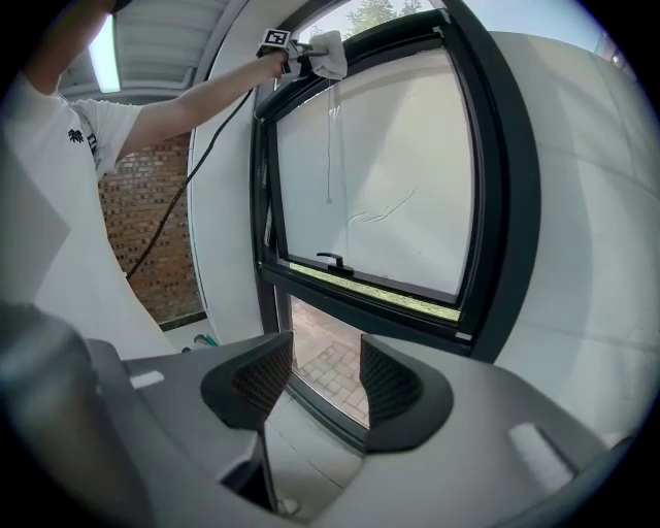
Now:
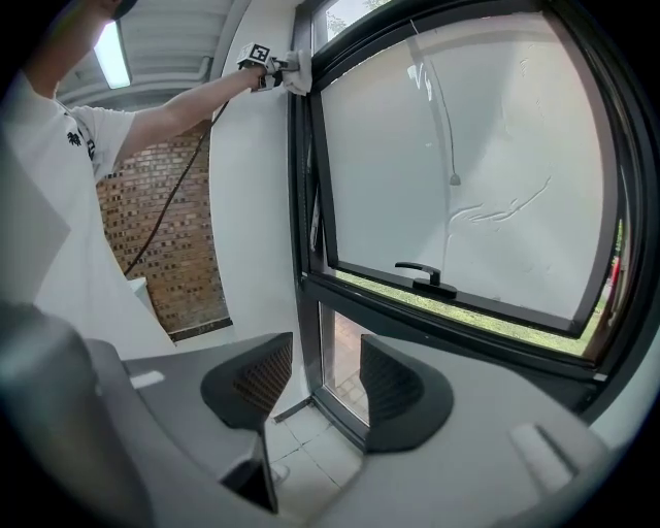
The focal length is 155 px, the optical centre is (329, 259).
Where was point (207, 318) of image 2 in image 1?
[183, 312]
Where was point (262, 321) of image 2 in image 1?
[229, 299]
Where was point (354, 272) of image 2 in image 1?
[295, 261]
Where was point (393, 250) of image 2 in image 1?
[319, 244]
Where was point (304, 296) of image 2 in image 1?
[261, 281]
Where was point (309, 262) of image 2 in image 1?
[263, 254]
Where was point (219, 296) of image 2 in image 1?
[193, 291]
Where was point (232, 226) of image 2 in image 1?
[207, 227]
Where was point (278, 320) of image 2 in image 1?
[242, 300]
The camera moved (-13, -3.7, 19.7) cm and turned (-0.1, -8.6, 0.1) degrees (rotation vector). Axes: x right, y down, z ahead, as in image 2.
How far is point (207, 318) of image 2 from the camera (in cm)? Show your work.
Same point in image 1: (183, 312)
Lens distortion: too large to triangulate
Depth by eye: about 136.0 cm
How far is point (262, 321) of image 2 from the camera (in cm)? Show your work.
Same point in image 1: (229, 299)
Lens distortion: too large to triangulate
Depth by eye: about 53.5 cm
